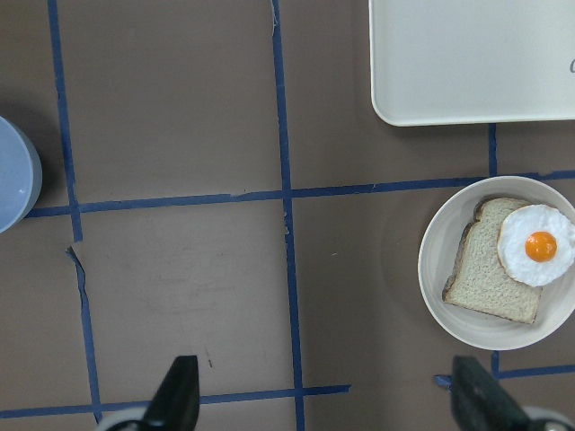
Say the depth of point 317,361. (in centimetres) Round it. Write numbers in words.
Fifty centimetres.

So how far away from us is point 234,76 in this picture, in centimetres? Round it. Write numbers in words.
Forty-six centimetres.

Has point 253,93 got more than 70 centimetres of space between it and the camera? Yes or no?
No.

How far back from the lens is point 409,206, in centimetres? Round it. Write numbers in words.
Forty-nine centimetres.

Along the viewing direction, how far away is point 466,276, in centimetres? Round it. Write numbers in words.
Forty-seven centimetres.

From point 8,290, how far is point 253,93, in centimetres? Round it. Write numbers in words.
Thirty-six centimetres.

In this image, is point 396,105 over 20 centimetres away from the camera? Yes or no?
Yes.

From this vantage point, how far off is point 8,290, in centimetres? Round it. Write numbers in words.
Forty-eight centimetres.

